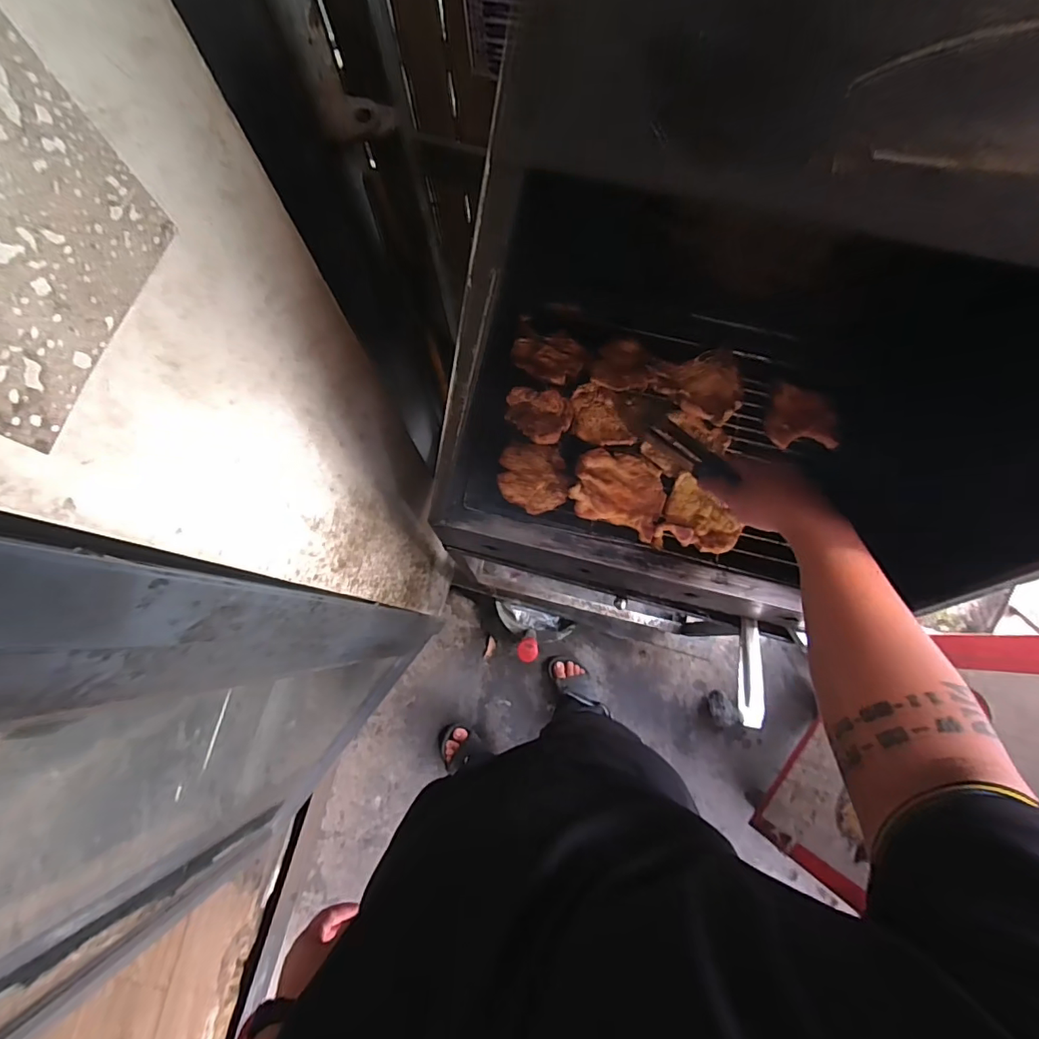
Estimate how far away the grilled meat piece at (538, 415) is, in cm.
69.1
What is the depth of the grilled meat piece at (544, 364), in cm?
71.6
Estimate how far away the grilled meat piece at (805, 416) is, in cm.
71.0
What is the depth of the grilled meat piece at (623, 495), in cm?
66.7
